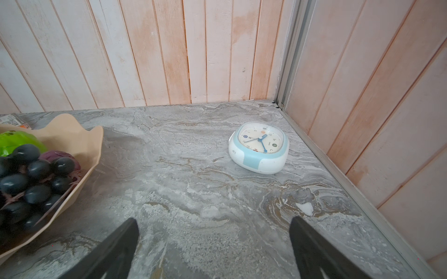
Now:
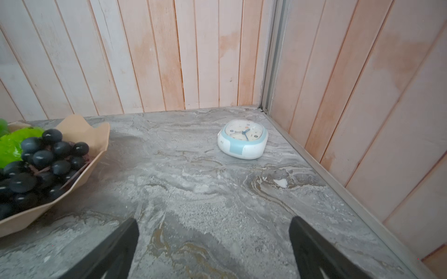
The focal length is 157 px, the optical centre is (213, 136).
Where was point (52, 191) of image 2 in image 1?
[28, 223]
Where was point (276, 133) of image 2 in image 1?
[296, 138]
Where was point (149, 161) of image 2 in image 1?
[149, 171]
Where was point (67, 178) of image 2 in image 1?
[48, 205]
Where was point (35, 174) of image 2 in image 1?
[6, 204]
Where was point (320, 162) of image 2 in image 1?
[346, 174]
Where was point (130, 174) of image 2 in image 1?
[128, 187]
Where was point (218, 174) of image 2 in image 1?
[230, 191]
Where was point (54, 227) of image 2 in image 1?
[37, 257]
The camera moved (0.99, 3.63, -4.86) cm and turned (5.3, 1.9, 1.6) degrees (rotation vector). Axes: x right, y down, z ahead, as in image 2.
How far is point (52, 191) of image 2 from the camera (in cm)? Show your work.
In image 1: (28, 223)
Lens distortion: small, but non-square pixels can throw off triangulation
Depth by eye: about 18.3 cm
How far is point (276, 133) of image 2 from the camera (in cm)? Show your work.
In image 1: (296, 138)
Lens distortion: small
Corrected for the turn = (296, 138) rotated by (-5.3, -1.9, -1.6) degrees = (290, 150)
Disparity in y = 150 - 133 = 17 px
Pixels from centre = 150 - 136 = 14 px
Depth = (focal length * move down - pixels from centre * move ahead) / disparity = (157 * 3.63 - 14 * (-4.86)) / 17 = (569.91 - (-68.04)) / 17 = 637.95 / 17 = 37.5 cm
